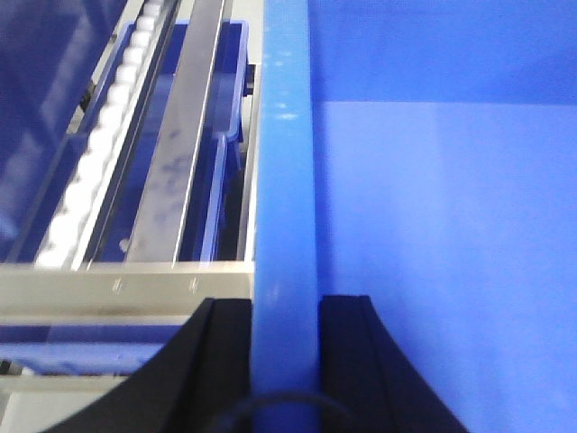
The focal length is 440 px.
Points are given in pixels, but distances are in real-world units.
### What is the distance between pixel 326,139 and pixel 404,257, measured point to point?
about 104 mm

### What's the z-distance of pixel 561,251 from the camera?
about 301 mm

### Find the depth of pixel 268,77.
about 131 mm

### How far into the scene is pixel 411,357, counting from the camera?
about 282 mm

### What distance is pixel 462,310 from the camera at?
about 260 mm

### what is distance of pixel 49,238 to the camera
about 374 mm

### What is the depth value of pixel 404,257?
about 281 mm

